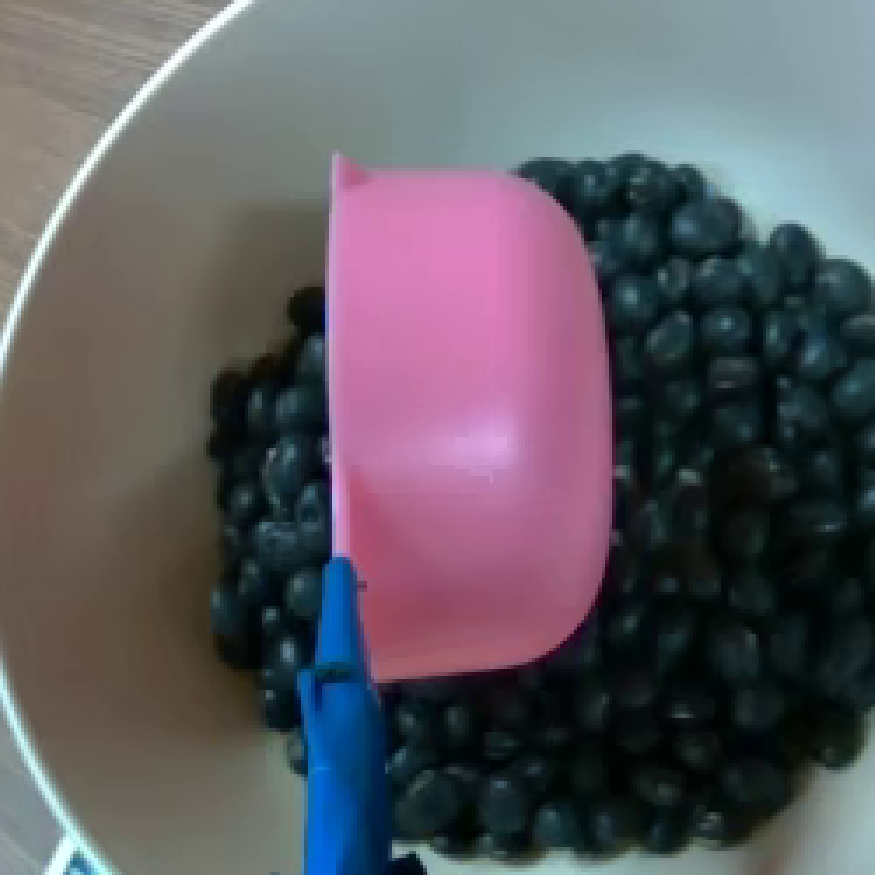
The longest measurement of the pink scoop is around 2.7 inches.
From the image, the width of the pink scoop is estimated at 1.4 inches.
